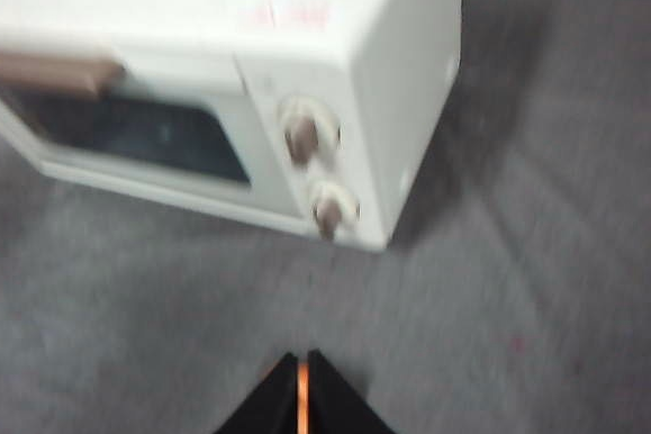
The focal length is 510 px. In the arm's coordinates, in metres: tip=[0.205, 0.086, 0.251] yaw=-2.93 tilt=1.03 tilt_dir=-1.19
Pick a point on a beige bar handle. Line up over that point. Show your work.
Beige bar handle: at (80, 77)
Going straight down, the gripper lands: below the image
Error right in the image ~ -0.138 m
Error up in the image ~ 0.201 m
Image right, in the arm's axes = (cos(yaw), sin(yaw)) = (cos(-2.93), sin(-2.93)) = (-0.978, -0.210)
Image up, in the arm's axes = (-sin(yaw), cos(yaw)) = (0.210, -0.978)
Move = error right * image right + error up * image up = -0.138 * (-0.978, -0.210) + 0.201 * (0.210, -0.978) = (0.177, -0.168) m
Goal = tip + move = (0.205, 0.086) + (0.177, -0.168) = (0.382, -0.082) m
Length of the move = sqrt(0.177**2 + (-0.168)**2) = 0.244 m
Lined up before moving (within 0.02 m)? 0.244 >= 0.02, so no
